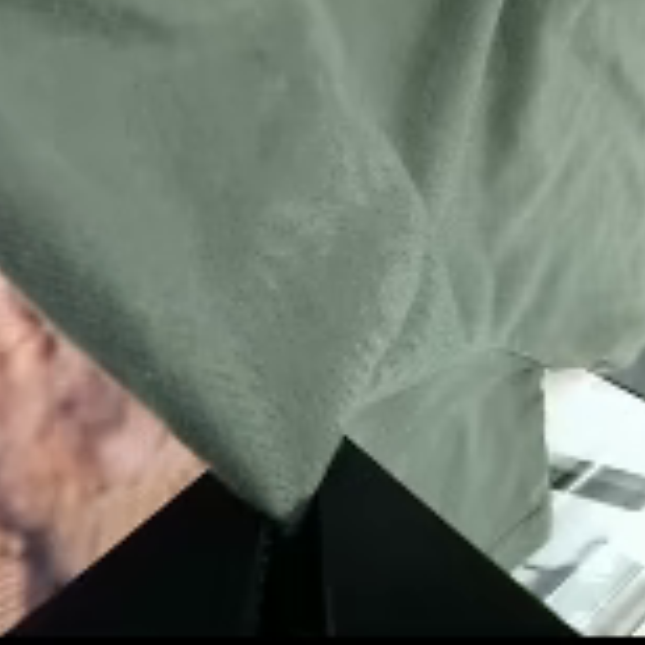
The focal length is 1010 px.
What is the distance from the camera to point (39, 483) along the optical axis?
245 millimetres

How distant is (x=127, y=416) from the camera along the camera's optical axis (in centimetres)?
25.7

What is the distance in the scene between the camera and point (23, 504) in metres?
0.243

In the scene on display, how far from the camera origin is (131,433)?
0.851 ft

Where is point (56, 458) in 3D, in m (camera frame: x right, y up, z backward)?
(-0.065, -0.033, -0.245)

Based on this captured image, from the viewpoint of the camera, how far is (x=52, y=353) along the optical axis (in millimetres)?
234

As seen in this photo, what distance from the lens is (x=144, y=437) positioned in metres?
0.263

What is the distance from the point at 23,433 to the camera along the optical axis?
0.236 meters

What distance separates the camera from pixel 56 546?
25.5 cm

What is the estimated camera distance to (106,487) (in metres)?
0.260
